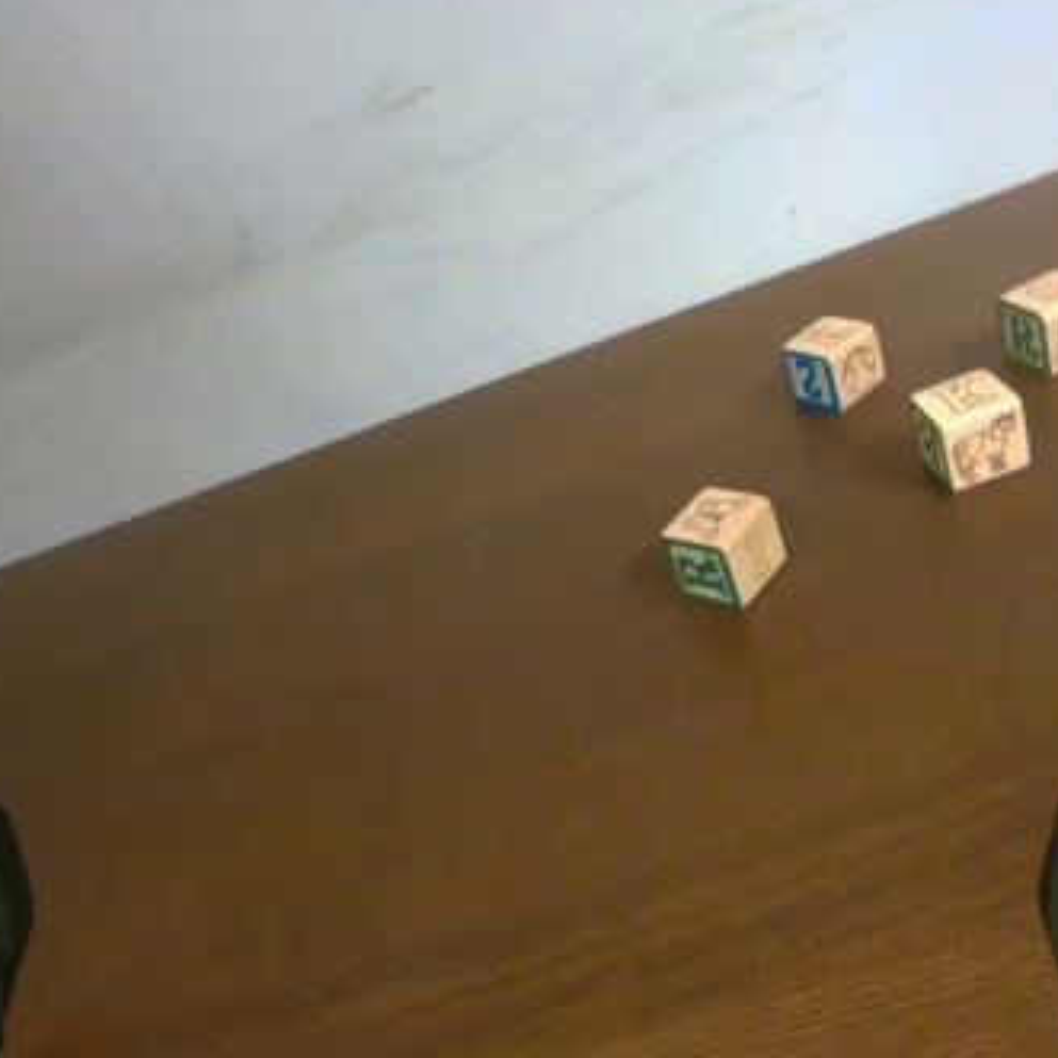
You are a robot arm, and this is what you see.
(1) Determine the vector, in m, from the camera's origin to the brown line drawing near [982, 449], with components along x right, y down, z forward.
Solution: (0.161, -0.013, 0.381)
